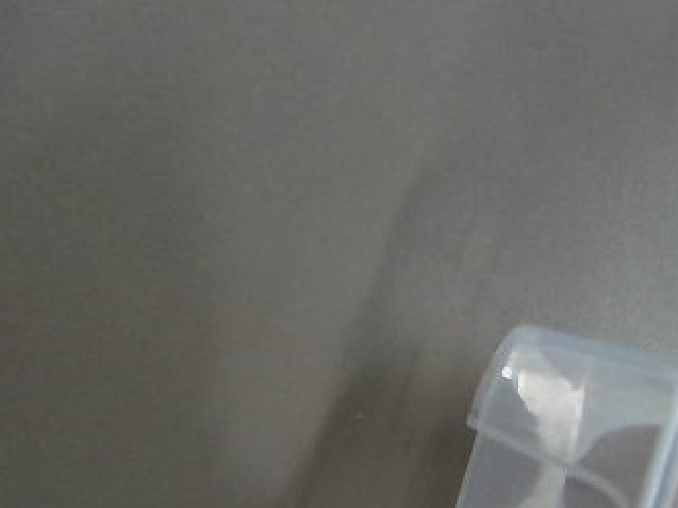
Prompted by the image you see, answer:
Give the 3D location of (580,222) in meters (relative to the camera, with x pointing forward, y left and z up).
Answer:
(0.240, -0.060, 0.008)

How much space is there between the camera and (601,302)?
25.5 centimetres

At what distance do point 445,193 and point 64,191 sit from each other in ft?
0.293

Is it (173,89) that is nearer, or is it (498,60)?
(173,89)

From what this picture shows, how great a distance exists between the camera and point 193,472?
0.503 feet

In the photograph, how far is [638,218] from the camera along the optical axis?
0.265m

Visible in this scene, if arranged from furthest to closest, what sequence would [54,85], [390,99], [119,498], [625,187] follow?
[625,187]
[390,99]
[119,498]
[54,85]

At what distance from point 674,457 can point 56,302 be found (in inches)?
4.64

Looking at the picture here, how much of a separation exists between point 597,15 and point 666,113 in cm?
5.2

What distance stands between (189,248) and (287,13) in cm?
4.1

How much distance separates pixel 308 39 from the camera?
0.156 meters

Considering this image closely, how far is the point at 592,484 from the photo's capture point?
0.576 ft

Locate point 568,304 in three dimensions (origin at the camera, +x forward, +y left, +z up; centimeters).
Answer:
(24.2, -5.7, -1.2)

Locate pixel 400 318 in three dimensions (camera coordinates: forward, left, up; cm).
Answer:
(18.8, -1.2, -1.2)

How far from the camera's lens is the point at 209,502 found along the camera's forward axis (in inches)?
6.19

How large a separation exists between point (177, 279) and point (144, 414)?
21mm

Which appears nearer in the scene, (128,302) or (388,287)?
(128,302)

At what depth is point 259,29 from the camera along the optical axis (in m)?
0.147

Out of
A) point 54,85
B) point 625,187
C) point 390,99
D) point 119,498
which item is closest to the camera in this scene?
point 54,85

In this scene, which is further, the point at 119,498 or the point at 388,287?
the point at 388,287

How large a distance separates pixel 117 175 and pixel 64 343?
0.079 ft

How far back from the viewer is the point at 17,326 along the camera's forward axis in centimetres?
12.4

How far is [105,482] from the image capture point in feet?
0.460
